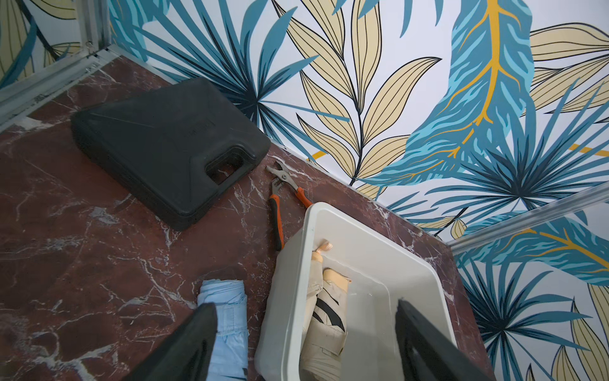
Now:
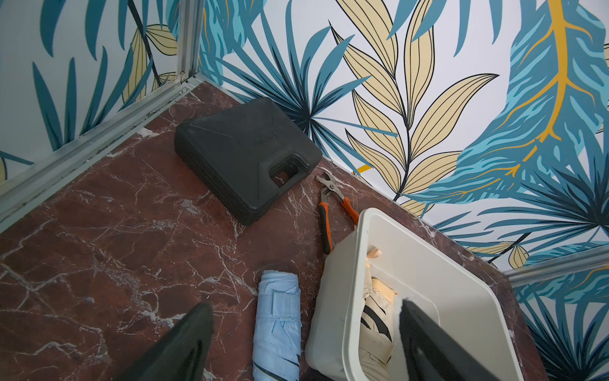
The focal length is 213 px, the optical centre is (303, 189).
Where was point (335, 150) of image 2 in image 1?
[287, 137]
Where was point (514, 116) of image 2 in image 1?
[454, 101]
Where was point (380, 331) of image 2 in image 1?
[333, 324]
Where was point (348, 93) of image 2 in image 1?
[296, 74]
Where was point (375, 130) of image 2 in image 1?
[326, 114]
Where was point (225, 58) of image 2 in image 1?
[145, 27]
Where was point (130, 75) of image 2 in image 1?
[2, 44]
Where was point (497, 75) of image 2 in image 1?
[439, 59]
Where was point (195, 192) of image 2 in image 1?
[110, 197]
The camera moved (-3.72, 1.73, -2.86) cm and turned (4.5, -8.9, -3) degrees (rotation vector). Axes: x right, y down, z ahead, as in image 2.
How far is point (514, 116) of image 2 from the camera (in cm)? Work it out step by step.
Match in image 1: (454, 101)
Lens distortion: small
With the camera's turn undone = (454, 101) rotated by (-4.5, 8.9, 3) degrees = (509, 119)
Parallax in x = 509 - 514 = -5 px, too small to triangulate
Estimated depth ~ 45.4 cm
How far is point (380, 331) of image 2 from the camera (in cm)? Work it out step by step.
Match in image 1: (333, 324)
Lens distortion: small, but non-square pixels can throw off triangulation
Estimated depth ~ 34.7 cm
